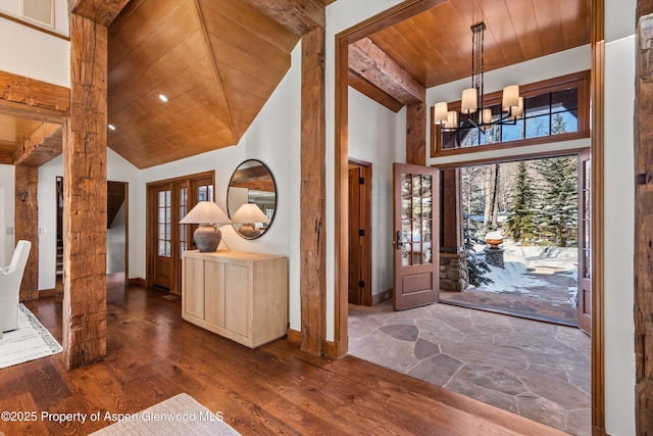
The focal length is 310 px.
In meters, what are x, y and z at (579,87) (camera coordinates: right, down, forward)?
(2.96, -1.53, 3.63)

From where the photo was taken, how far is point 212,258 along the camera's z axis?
11.0ft

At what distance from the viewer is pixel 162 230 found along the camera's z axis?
5.59 m

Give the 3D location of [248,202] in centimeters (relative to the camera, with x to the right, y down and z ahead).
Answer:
(-98, -19, 389)

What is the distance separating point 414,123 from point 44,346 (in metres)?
5.18

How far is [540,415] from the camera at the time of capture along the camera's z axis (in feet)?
6.49

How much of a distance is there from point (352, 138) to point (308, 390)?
3.04 meters

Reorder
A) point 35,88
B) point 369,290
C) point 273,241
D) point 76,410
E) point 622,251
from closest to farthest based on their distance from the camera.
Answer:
point 622,251, point 76,410, point 35,88, point 273,241, point 369,290

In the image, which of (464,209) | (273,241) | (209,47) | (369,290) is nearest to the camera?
(209,47)

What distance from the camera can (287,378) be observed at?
2.39 metres

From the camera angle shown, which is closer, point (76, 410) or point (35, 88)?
point (76, 410)

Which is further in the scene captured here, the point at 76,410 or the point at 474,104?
the point at 474,104

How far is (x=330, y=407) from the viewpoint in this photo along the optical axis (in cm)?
202

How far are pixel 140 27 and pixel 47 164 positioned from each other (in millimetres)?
3392

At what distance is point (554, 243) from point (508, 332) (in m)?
5.77

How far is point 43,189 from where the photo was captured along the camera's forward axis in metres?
4.90

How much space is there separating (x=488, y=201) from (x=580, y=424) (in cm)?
761

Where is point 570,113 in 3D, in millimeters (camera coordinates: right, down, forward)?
(2928, -1247, 3707)

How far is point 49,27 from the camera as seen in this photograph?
2.41 metres

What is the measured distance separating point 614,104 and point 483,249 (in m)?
7.02

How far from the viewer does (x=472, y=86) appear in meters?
4.13

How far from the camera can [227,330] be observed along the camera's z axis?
10.4ft

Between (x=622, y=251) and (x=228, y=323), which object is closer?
(x=622, y=251)
